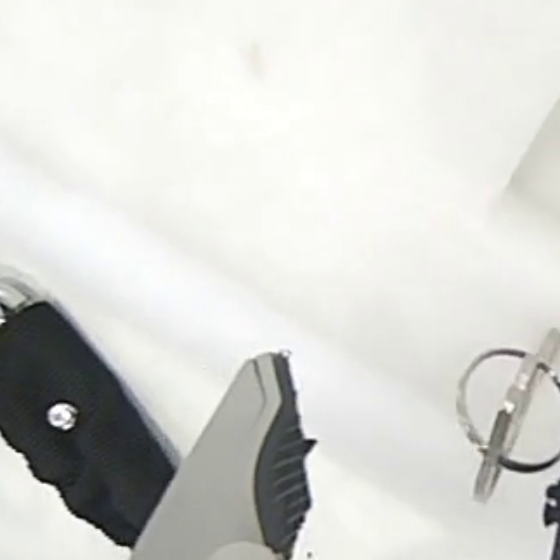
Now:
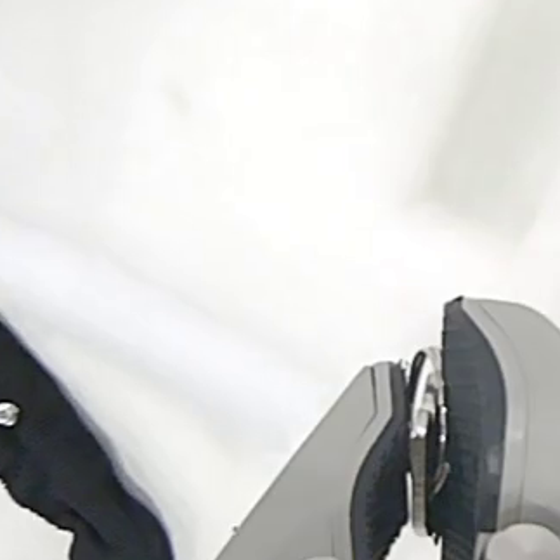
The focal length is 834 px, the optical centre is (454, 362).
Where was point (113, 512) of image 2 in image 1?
hidden
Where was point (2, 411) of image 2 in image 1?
[58, 413]
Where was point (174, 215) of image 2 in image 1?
[265, 226]
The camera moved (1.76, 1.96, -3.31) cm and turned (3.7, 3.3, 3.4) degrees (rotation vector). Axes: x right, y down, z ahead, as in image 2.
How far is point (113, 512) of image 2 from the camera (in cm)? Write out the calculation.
Match in image 1: hidden, so can't triangulate
Estimated depth ~ 25.2 cm
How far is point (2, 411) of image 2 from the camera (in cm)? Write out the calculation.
Match in image 1: (58, 413)
Lens distortion: small
With the camera's turn undone = (58, 413) rotated by (-3.7, -3.3, -3.4) degrees = (0, 495)
Disparity in y = 495 - 411 = 84 px
Pixels from centre = 495 - 362 = 133 px
Depth = (focal length * move down - pixels from centre * move ahead) / disparity = (834 * 1.96 - 133 * (-3.31)) / 84 = (1634.64 - (-440.23)) / 84 = 2074.87 / 84 = 24.7 cm
